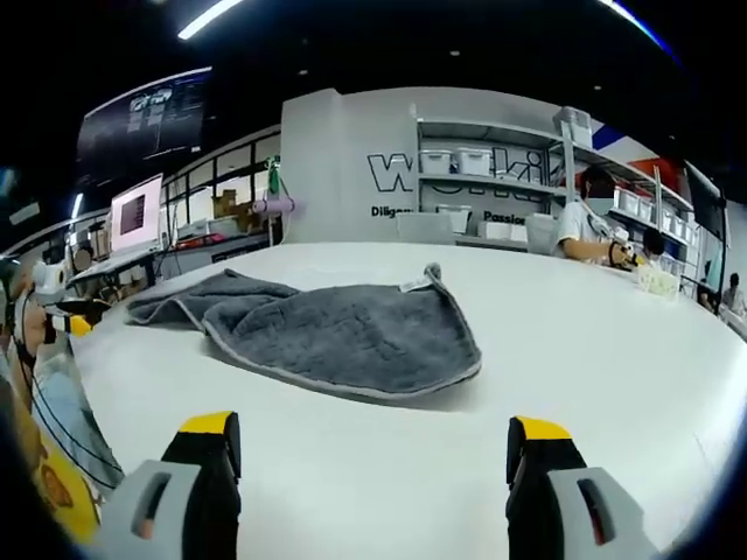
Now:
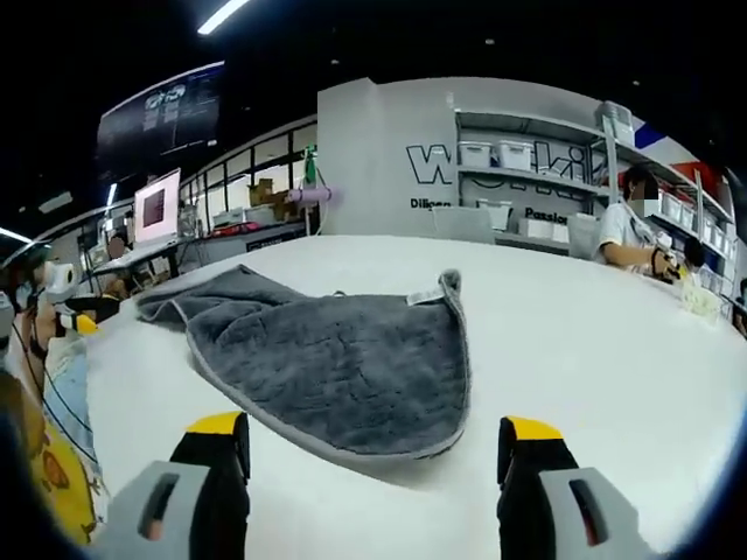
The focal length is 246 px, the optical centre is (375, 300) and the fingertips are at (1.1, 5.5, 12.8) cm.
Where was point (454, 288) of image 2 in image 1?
[437, 278]
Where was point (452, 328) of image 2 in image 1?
[444, 306]
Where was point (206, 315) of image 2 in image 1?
[221, 307]
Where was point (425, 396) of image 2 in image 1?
[440, 352]
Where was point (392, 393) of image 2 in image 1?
[414, 352]
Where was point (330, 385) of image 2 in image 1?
[361, 352]
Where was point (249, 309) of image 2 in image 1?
[260, 301]
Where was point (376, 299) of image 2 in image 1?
[374, 288]
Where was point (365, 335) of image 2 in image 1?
[377, 314]
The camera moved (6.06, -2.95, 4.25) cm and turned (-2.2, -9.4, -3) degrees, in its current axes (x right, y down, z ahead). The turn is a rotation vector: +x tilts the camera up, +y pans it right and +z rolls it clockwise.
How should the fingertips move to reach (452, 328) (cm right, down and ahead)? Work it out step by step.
Match in image 1: (444, 306)
Lens distortion: small
With the camera's turn undone = (444, 306) rotated by (2.2, 9.4, 3) degrees = (490, 302)
Shift in x = 490 - 452 = 38 px
Pixels from centre = 490 - 375 = 115 px
Depth = (focal length · move right - pixels from centre · move ahead) / shift = (246 · 6.06 - 115 · 4.25) / 38 = (1490.76 - 488.75) / 38 = 1002.01 / 38 = 26.4 cm
Right of the camera ≈ 8.6 cm
Down from the camera ≈ 3.1 cm
From the fingertips = (right, down, depth) - fingertips = (8.6, 3.1, 26.4) - (1.1, 5.5, 12.8) = (7.5, -2.4, 13.6) cm
Would closing now pinch that exact spot? no
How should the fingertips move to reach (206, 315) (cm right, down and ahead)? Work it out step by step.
Match in image 1: (221, 307)
Lens distortion: too large to triangulate
Depth by eye ≈ 25.8 cm
Right of the camera ≈ -21.5 cm
Down from the camera ≈ 1.9 cm
From the fingertips = (right, down, depth) - fingertips = (-21.5, 1.9, 25.8) - (1.1, 5.5, 12.8) = (-22.6, -3.6, 13.0) cm
Would closing now pinch that exact spot? no
